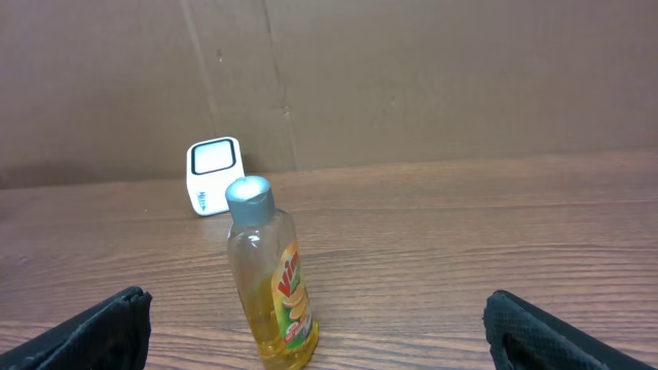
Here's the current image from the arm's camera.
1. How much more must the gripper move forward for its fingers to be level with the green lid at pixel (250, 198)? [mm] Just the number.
120
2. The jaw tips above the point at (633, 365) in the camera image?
Yes
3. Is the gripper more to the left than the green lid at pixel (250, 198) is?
No
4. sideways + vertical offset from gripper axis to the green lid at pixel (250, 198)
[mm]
50 left, 27 down
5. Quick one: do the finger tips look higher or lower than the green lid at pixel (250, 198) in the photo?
Lower
